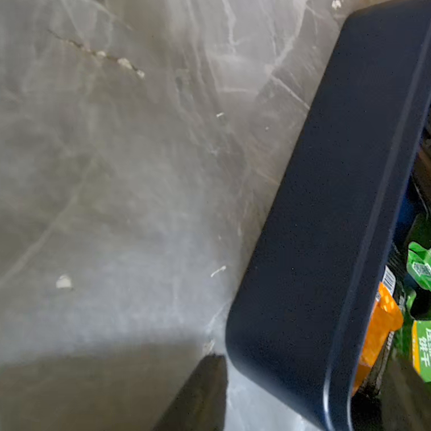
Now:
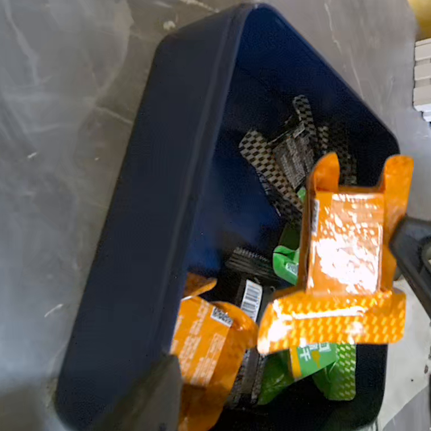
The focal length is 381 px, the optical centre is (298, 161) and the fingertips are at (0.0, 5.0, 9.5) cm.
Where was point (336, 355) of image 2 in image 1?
out of view
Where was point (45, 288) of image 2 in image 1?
[215, 248]
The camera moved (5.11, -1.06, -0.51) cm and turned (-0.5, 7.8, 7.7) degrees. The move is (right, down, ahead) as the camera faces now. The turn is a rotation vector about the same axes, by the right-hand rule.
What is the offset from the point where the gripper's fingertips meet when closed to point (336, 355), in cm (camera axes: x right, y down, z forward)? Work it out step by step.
In image 1: out of view, so can't triangulate
Depth by eye ≈ 25.5 cm
Right of the camera ≈ 2.6 cm
Down from the camera ≈ 12.2 cm
From the fingertips = (right, down, depth) - fingertips = (2.6, 12.2, 25.5) - (0.0, 5.0, 9.5) = (2.6, 7.2, 16.0) cm
Between the fingers? no
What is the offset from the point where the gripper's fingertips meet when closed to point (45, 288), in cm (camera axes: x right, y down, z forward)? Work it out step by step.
In image 1: (215, 248)
Lens distortion: small
Corrected for the turn = (215, 248) rotated by (0.5, -7.8, -7.7) degrees = (172, 262)
Parallax in x = 172 - 45 = 127 px
Pixels from centre = 172 - 298 = -126 px
Depth = (focal length · move right - pixels from centre · move ahead) / parallax = (381 · 5.11 - (-126) · (-0.51)) / 127 = (1946.91 - 64.26) / 127 = 1882.65 / 127 = 14.8 cm
Right of the camera ≈ -9.8 cm
Down from the camera ≈ 4.7 cm
From the fingertips = (right, down, depth) - fingertips = (-9.8, 4.7, 14.8) - (0.0, 5.0, 9.5) = (-9.8, -0.3, 5.3) cm
Between the fingers? no
